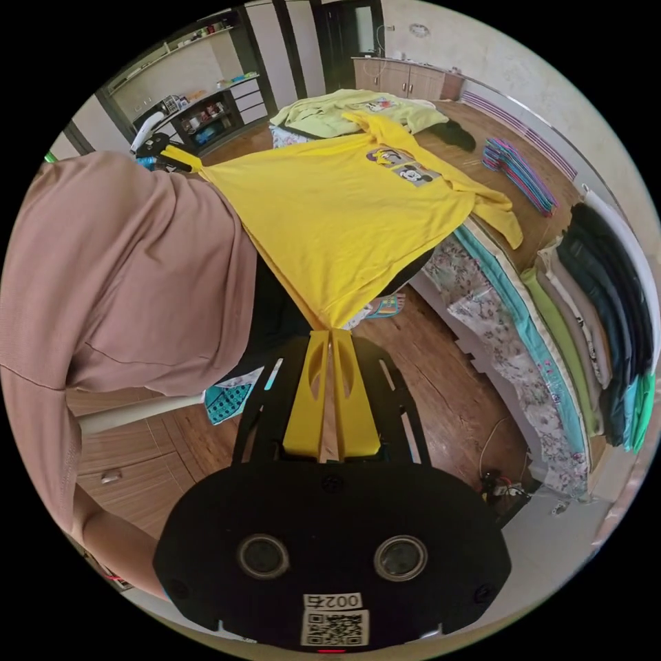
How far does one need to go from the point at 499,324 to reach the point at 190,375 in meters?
0.745

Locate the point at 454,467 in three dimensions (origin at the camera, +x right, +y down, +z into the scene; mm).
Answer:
(635, 694, 745)

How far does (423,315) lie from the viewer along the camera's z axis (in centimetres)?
91.8

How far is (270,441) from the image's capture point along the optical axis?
60 millimetres

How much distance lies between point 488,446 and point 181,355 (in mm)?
1320

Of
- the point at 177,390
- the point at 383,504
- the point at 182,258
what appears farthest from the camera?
the point at 177,390

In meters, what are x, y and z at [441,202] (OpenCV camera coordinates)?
(0.270, -0.330, 0.373)

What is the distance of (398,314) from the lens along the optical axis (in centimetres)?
93.0

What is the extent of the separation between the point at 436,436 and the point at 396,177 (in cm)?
105.4

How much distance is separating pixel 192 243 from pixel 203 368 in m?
0.170

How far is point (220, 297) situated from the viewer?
0.221 metres

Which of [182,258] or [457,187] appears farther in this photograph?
[457,187]

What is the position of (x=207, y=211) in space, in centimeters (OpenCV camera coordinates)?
(-18.3, -17.9, 21.3)

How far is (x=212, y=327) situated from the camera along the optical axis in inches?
8.78

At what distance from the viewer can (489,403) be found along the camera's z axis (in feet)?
2.608

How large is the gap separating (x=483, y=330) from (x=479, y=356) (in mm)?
270

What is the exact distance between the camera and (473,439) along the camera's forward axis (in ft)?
2.516

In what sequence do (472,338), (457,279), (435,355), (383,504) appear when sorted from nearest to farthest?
1. (383,504)
2. (457,279)
3. (472,338)
4. (435,355)

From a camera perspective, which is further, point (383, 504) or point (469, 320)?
point (469, 320)

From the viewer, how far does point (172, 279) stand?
16.9cm

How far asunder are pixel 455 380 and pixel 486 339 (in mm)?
363

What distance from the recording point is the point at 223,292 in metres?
0.223

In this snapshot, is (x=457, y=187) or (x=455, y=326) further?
(x=455, y=326)
